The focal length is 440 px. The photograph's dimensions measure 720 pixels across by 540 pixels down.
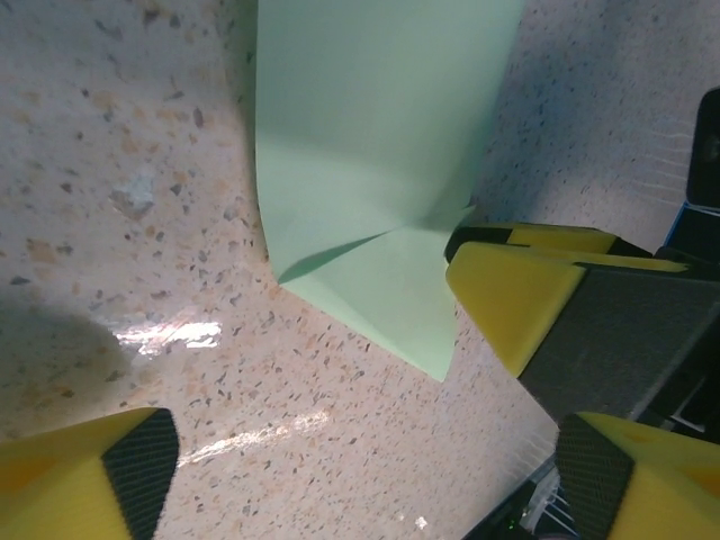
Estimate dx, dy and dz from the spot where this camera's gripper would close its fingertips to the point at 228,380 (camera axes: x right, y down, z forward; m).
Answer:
(-0.037, -0.003, 0.028)

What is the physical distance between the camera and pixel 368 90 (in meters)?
0.115

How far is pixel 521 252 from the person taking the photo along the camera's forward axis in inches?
4.91

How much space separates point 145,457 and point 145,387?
0.025m

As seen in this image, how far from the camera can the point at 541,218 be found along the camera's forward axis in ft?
0.769

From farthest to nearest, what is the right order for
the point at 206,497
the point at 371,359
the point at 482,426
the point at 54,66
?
the point at 482,426, the point at 371,359, the point at 206,497, the point at 54,66

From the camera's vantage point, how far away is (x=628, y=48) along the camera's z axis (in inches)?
8.95

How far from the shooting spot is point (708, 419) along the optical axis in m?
0.118

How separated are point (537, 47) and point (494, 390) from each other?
212 millimetres

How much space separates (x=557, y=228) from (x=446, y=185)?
55 millimetres

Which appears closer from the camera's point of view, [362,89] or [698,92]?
[362,89]

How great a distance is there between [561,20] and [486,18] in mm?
54

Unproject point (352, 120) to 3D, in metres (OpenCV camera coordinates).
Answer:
(-0.002, -0.039, 0.116)

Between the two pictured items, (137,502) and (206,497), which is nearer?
(137,502)

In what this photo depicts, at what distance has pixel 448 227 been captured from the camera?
170 mm

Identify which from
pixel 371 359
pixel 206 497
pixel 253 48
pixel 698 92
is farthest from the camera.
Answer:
pixel 698 92

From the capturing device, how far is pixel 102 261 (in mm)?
85

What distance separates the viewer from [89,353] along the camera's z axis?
3.55 inches

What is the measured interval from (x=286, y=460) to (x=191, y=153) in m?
0.114

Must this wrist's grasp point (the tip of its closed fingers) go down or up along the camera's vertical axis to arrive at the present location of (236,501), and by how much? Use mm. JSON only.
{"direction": "down", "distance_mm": 43}

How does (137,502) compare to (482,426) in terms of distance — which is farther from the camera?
(482,426)

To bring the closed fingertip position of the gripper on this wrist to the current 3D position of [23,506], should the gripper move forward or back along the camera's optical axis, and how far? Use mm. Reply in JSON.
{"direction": "back", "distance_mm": 37}

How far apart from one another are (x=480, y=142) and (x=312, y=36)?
0.086 metres

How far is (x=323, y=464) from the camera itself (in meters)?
0.174

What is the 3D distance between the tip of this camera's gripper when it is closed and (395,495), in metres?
0.177

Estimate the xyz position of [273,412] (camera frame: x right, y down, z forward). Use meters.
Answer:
(-0.028, 0.046, 0.140)

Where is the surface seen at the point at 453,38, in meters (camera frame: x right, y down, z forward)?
(0.028, -0.069, 0.131)
